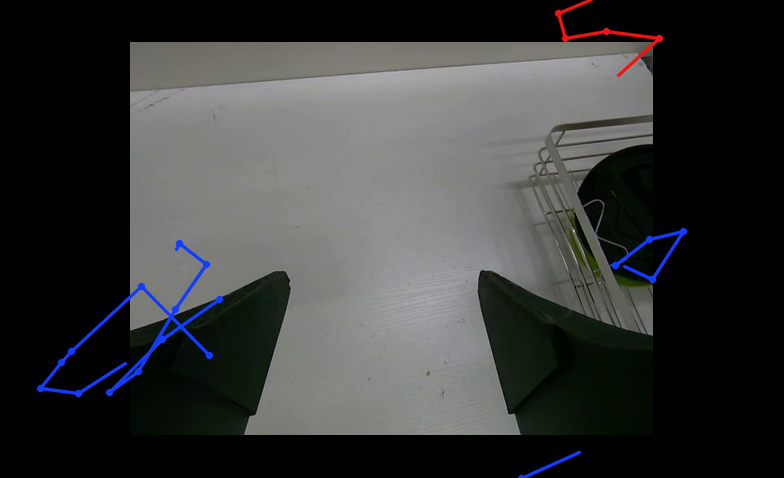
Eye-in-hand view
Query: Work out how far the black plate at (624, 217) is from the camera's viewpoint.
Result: 36.7 centimetres.
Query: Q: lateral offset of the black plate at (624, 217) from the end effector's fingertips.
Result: 27.4 centimetres right.
